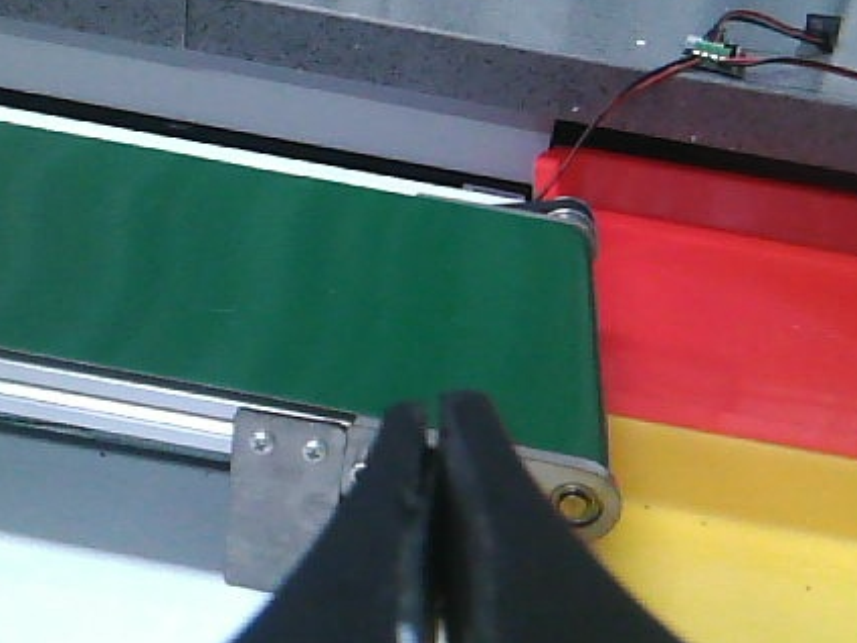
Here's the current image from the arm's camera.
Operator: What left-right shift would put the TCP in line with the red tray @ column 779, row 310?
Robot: Right: 17.7 centimeters.
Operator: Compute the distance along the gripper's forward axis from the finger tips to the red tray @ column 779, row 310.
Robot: 37.2 centimeters.
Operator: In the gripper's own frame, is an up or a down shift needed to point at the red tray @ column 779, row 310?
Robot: Down.
